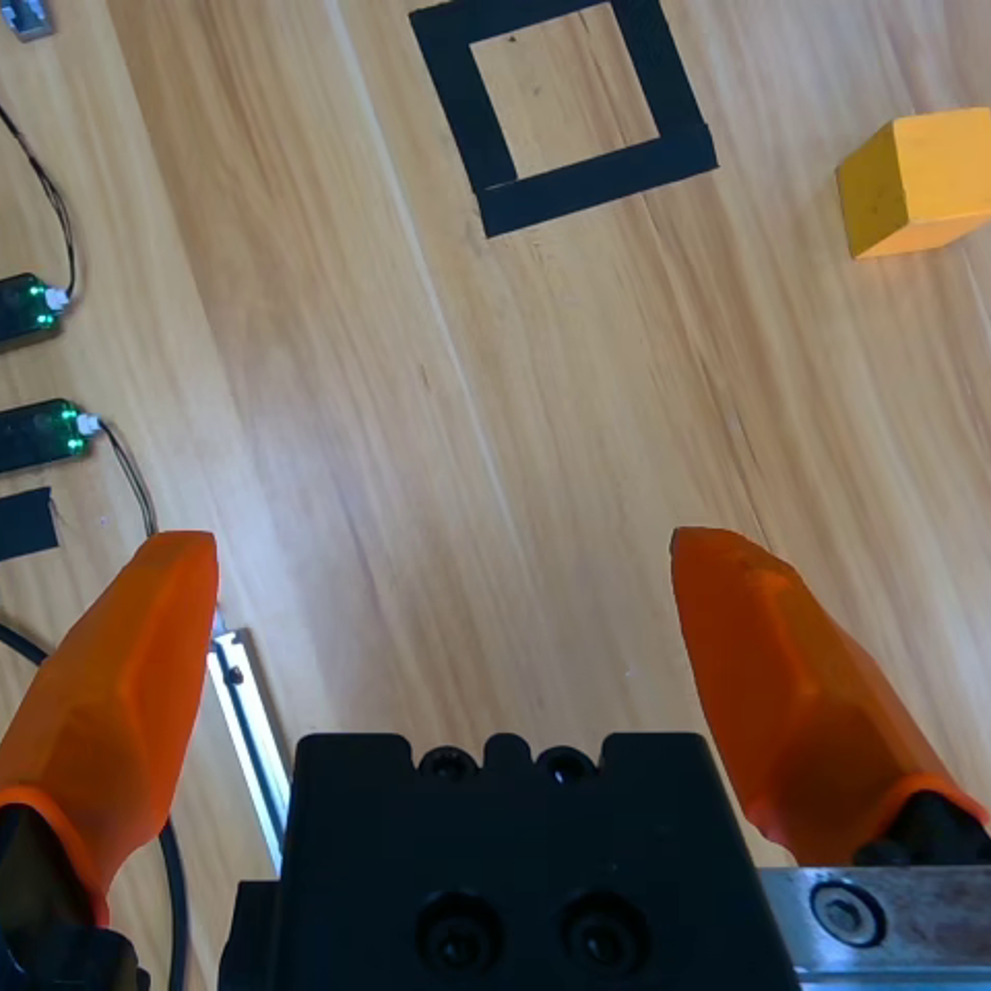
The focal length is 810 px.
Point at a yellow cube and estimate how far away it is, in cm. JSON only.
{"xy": [925, 184], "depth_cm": 29.6}
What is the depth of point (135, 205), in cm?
33.1
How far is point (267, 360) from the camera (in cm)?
32.9
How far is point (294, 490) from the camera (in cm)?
32.7
